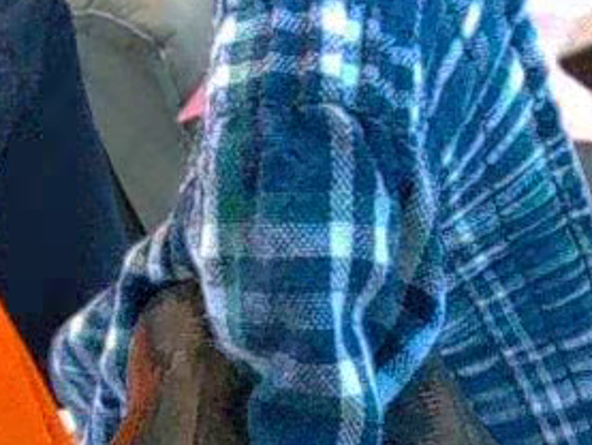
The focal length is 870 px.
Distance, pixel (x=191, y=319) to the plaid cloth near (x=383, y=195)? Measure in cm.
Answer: About 2.2 centimetres apart.
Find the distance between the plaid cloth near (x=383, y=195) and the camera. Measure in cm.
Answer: The plaid cloth near (x=383, y=195) sits about 6.8 centimetres away.
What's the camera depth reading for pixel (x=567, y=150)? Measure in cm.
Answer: About 10.9 centimetres.
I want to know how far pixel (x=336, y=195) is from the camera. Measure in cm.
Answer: The camera is 6.6 centimetres from pixel (x=336, y=195).
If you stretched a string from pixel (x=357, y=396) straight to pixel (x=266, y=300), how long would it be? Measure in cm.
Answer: Roughly 1.0 centimetres.
